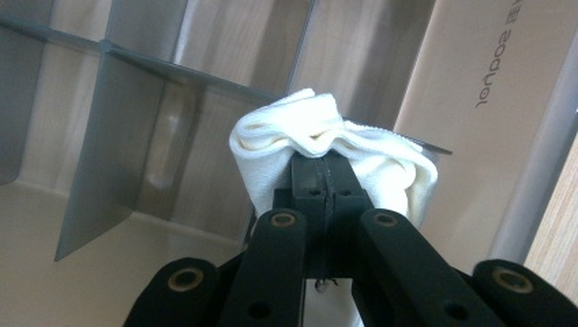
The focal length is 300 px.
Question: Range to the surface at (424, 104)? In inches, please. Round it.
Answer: 5 inches.

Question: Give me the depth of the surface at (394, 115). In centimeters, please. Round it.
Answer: 14 centimeters.

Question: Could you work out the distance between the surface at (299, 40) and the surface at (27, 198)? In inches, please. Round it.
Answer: 6 inches.

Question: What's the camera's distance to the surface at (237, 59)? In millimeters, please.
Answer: 141 millimeters.

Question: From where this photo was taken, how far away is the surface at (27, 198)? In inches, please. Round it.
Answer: 5 inches.

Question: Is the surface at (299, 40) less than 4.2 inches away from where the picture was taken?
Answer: No.

